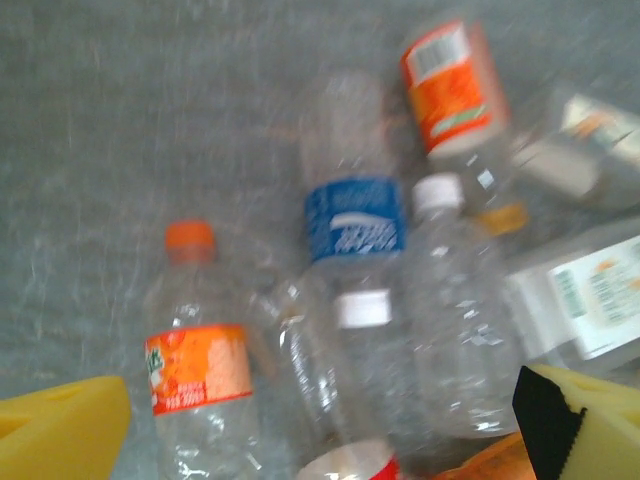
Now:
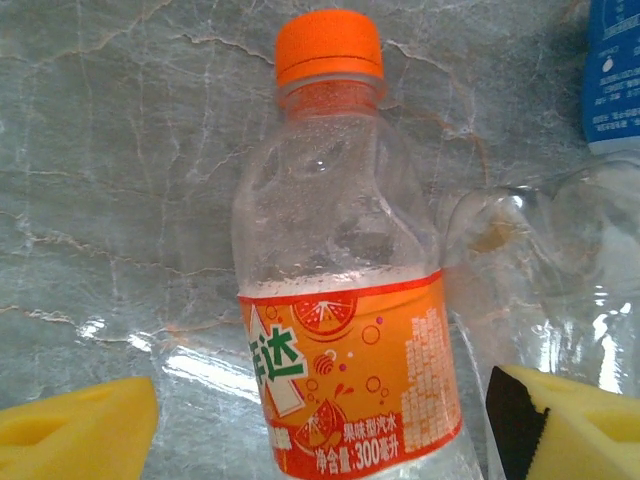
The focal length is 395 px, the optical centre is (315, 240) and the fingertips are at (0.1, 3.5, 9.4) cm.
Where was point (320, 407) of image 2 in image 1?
[168, 379]
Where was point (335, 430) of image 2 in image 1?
[174, 388]
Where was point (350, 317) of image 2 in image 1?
[182, 340]
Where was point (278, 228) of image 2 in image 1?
[160, 307]
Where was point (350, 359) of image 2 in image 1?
[181, 358]
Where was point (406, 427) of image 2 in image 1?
[208, 388]
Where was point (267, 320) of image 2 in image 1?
[150, 346]
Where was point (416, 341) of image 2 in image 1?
[214, 350]
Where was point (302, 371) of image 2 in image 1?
[162, 365]
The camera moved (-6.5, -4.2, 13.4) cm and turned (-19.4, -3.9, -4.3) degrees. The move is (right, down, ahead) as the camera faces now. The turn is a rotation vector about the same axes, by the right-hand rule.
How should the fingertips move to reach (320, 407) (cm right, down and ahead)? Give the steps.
In image 1: (168, 379)
Lens distortion: small
With the camera's turn undone = (168, 379) rotated by (19.4, 3.9, 4.3) degrees = (200, 229)
Disparity in y = 229 − 407 = -178 px
Pixels from centre = 229 − 240 = -11 px
Depth = (focal length × move down − pixels from centre × move ahead) / disparity = (395 × (-4.2) − (-11) × 13.4) / (-178) = (-1659 − (-147.4)) / (-178) = -1511.6 / (-178) = 8.5 cm
Right of the camera = (x − centre x) × depth / focal length = (320 − 315) × 8.5 / 395 = 0.1 cm
Down from the camera = (y − centre y) × depth / focal length = (407 − 240) × 8.5 / 395 = 3.6 cm
From the fingertips = (right, down, depth) − fingertips = (0.1, 3.6, 8.5) − (0.1, 3.5, 9.4) = (0.0, 0.1, -0.9) cm
Between the fingers? yes
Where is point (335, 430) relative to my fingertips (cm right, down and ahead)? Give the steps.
In image 1: (174, 388)
Lens distortion: small
With the camera's turn undone = (174, 388) rotated by (19.4, 3.9, 4.3) degrees = (206, 237)
Disparity in y = 237 − 430 = -193 px
Pixels from centre = 237 − 240 = -3 px
Depth = (focal length × move down − pixels from centre × move ahead) / disparity = (395 × (-4.2) − (-3) × 13.4) / (-193) = (-1659 − (-40.2)) / (-193) = -1618.8 / (-193) = 8.4 cm
Right of the camera = (x − centre x) × depth / focal length = (335 − 315) × 8.4 / 395 = 0.4 cm
Down from the camera = (y − centre y) × depth / focal length = (430 − 240) × 8.4 / 395 = 4.0 cm
From the fingertips = (right, down, depth) − fingertips = (0.4, 4.0, 8.4) − (0.1, 3.5, 9.4) = (0.3, 0.5, -1.0) cm
Between the fingers? yes
